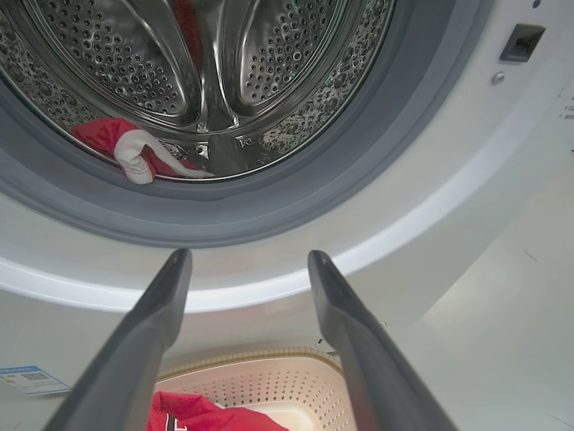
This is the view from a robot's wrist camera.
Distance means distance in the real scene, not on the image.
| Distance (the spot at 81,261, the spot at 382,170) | 24.2cm |
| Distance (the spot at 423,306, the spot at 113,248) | 35.3cm |
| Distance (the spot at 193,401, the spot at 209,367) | 5.6cm |
